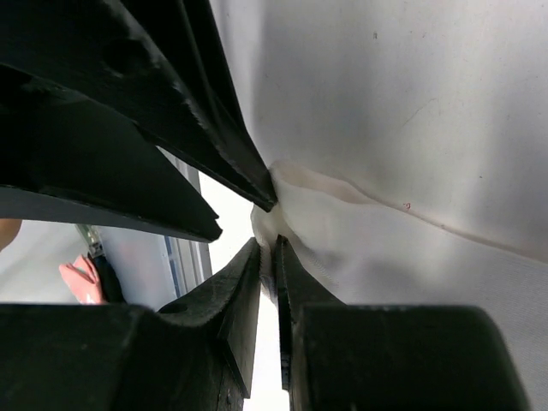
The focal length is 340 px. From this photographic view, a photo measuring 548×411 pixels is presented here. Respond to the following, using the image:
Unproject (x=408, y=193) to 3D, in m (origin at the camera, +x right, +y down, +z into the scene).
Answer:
(0.043, -0.003, 0.113)

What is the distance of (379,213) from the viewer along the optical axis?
0.399 ft

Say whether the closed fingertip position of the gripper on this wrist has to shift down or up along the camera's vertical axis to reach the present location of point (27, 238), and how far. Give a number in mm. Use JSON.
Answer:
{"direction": "down", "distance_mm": 80}

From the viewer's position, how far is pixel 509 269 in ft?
0.308

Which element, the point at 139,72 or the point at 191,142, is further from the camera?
the point at 191,142

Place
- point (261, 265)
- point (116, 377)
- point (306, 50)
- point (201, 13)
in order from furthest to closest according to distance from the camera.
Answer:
point (261, 265) → point (306, 50) → point (201, 13) → point (116, 377)

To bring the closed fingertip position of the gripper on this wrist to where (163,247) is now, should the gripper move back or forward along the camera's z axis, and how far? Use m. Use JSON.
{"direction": "forward", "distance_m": 0.195}

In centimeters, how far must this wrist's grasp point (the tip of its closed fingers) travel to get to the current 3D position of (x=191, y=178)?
12.0

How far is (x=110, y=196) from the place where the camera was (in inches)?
3.82

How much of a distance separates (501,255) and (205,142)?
0.088m

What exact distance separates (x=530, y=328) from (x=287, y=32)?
5.09 inches

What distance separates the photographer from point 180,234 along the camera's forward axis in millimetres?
121

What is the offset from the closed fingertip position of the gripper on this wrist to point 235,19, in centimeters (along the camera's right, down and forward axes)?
(-1.6, -10.4, 0.5)

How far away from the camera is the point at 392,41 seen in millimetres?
101

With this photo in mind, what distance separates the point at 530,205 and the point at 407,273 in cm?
4.7

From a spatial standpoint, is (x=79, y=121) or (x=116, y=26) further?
(x=79, y=121)

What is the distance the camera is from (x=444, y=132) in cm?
9.7

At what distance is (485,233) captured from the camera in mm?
97

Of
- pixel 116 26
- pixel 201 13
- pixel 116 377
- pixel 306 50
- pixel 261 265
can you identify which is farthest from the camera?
pixel 261 265

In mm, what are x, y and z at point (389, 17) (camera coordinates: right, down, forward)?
(32, -55, 99)

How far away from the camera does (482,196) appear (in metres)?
0.094

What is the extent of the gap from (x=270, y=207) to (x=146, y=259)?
0.346m

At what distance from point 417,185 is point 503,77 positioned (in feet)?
0.126

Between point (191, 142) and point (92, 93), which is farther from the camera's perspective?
point (191, 142)

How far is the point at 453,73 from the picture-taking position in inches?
3.56

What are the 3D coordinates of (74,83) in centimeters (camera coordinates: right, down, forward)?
(-3.8, -2.2, 6.1)
